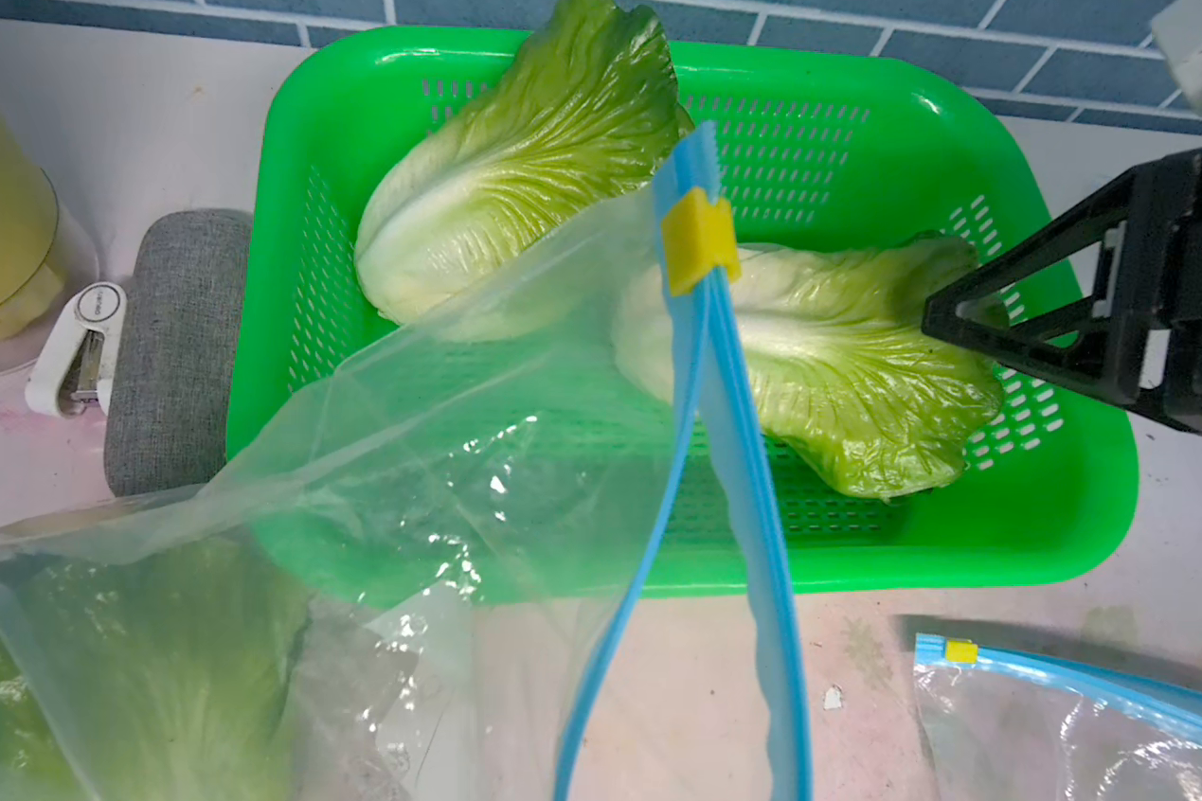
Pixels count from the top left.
Operator: Which is at less depth: the smaller cabbage at [870, 395] or the small white clip?
Robot: Closer: the smaller cabbage
Operator: What is the Euclidean distance between the green basket at [863, 154] and the small white clip at [93, 312]?
Robot: 410 millimetres
Operator: Depth reading at the green basket?
Robot: Maybe 347 millimetres.
Operator: How long is the small white clip, as best you can tell?
Robot: 62 millimetres or so.
